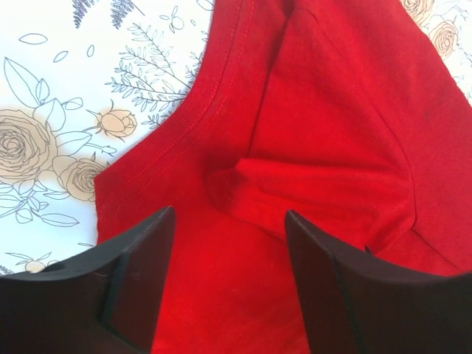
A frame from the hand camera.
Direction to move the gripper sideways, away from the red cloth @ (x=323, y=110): left.
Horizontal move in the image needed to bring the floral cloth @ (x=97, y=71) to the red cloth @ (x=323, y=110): right.
